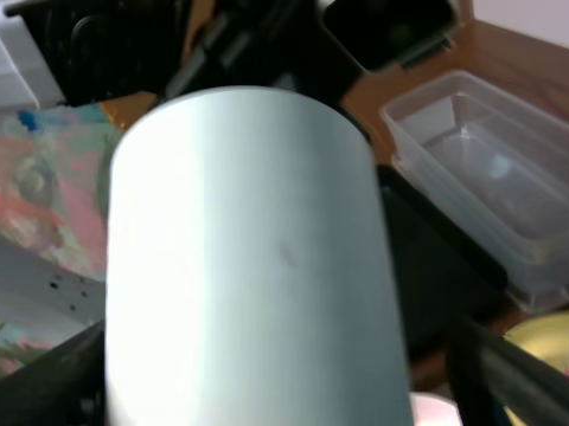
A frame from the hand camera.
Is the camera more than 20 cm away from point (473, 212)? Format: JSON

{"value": true}

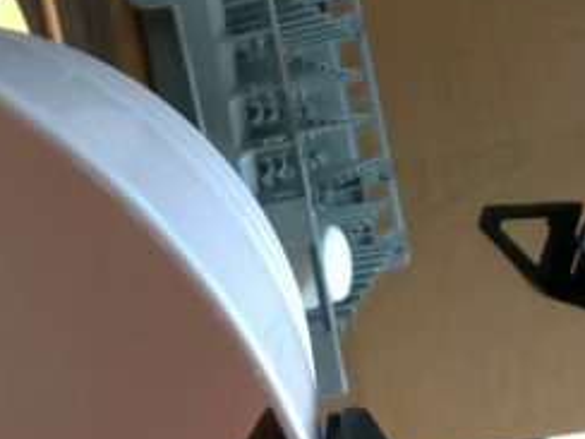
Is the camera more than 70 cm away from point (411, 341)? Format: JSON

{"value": true}

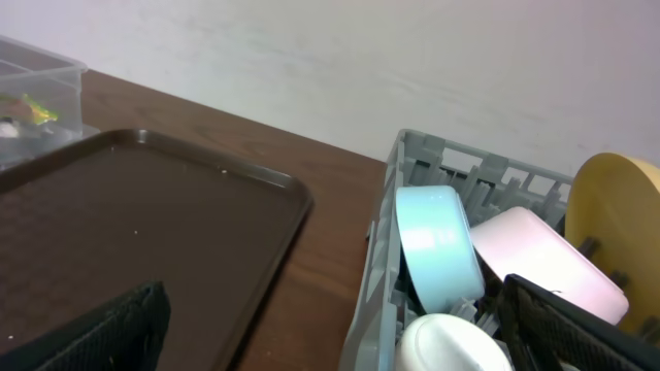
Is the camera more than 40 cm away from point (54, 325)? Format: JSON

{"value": false}

